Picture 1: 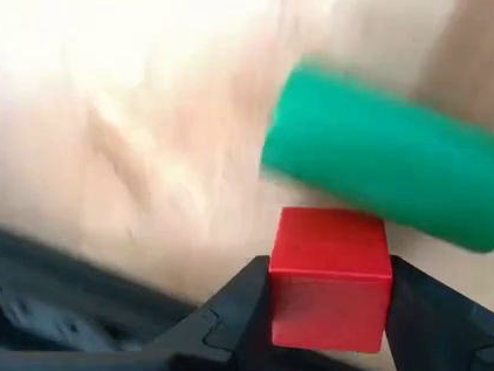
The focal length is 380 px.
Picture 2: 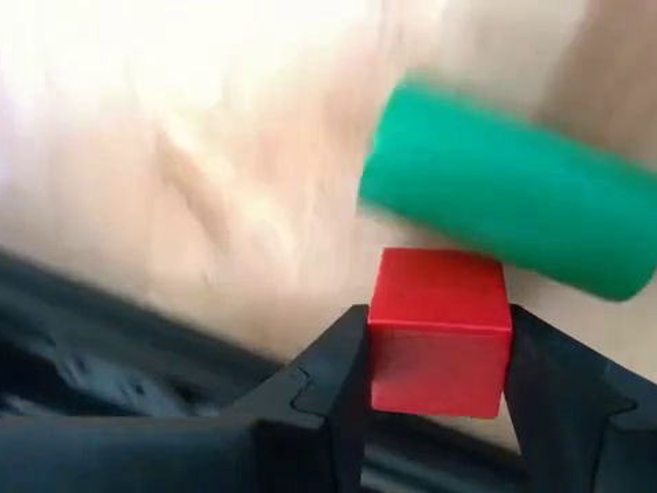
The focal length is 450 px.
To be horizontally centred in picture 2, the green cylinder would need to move left.
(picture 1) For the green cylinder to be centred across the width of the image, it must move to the left.
